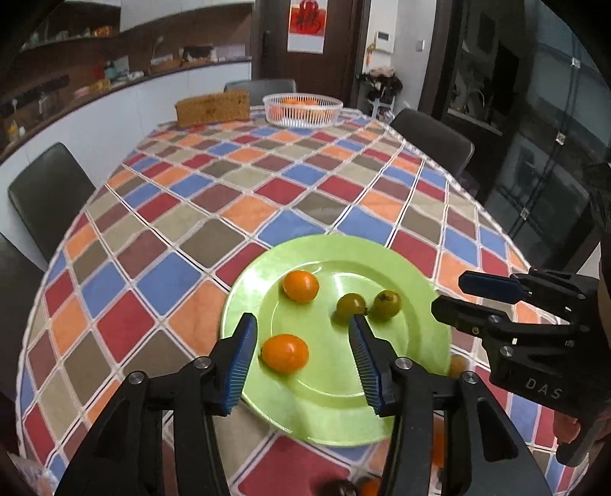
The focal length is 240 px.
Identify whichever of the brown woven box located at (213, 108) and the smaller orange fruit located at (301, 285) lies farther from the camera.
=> the brown woven box
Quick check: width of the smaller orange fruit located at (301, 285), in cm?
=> approximately 3.5 centimetres
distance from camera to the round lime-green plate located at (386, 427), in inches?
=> approximately 5.5 inches
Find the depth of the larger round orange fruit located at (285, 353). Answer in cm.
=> approximately 17.2 centimetres
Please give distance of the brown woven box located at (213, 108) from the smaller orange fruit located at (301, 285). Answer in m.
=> approximately 0.717 metres
